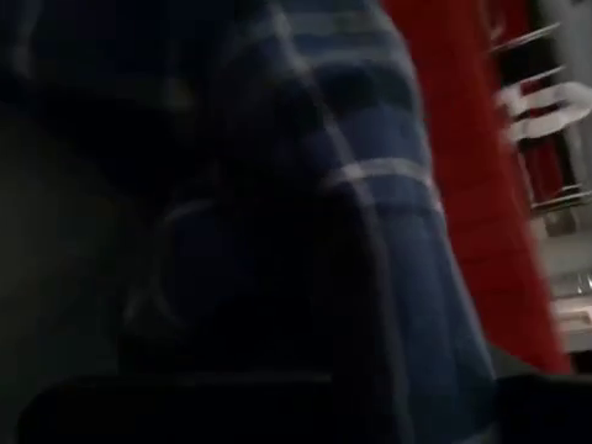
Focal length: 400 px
The point at (x=460, y=128) has a depth from the camera of 27.4 centimeters.
In this photo, of the point at (x=516, y=126) and the point at (x=512, y=274), the more distant one is the point at (x=516, y=126).
Along the camera's viewing axis, the point at (x=495, y=241) is 29.2 centimeters out.
The distance between the lens and the point at (x=539, y=122) is 204.2 centimeters.
The estimated depth of the point at (x=476, y=244) from the camera is 29.9 centimeters.
